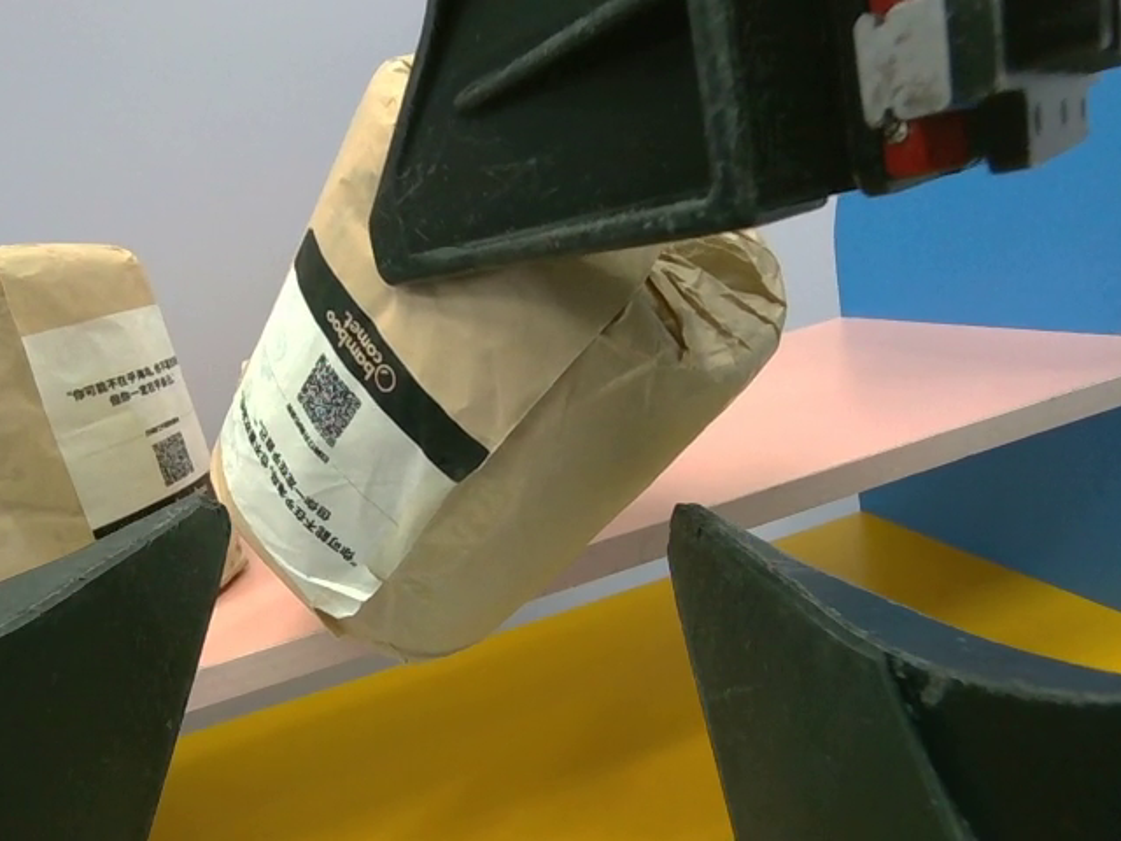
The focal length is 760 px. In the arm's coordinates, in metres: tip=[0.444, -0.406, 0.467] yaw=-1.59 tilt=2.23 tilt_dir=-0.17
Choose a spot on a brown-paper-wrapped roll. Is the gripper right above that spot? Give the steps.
Brown-paper-wrapped roll: pixel (465, 410)
Going straight down, the gripper lands at: (442, 516)
Gap right in the picture ≈ 0.009 m
Gap up in the picture ≈ -0.012 m (as if seen from straight overhead; perspective puts the point's pixel above the landing spot)
Picture right, in the arm's axes = (cos(yaw), sin(yaw)) = (cos(-1.59), sin(-1.59)) = (-0.019, -1.000)
Picture up, in the arm's axes = (-sin(yaw), cos(yaw)) = (1.000, -0.019)
Move = gap right × picture right + gap up × picture up = 0.009 × (-0.019, -1.000) + (-0.012) × (1.000, -0.019) = (-0.012, -0.009) m
New position = tip + move = (0.444, -0.406) + (-0.012, -0.009) = (0.432, -0.415) m
Length of the move = √((-0.012)² + (-0.009)²) = 0.015 m
Lined up (within 0.02 m)? 0.015 < 0.02, so yes
